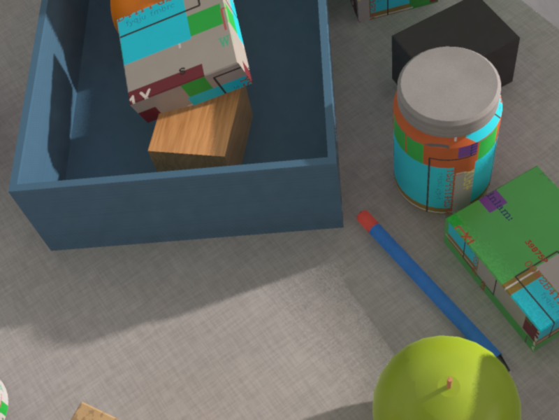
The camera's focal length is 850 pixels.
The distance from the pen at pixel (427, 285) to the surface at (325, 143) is 13 centimeters.
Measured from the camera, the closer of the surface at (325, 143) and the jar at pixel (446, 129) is the jar at pixel (446, 129).
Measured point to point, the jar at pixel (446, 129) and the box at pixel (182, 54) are 19 centimeters apart.
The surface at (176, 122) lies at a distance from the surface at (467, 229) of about 20 centimeters.
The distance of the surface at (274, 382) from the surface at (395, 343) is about 8 centimeters.
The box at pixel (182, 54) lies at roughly 56 centimeters from the camera.
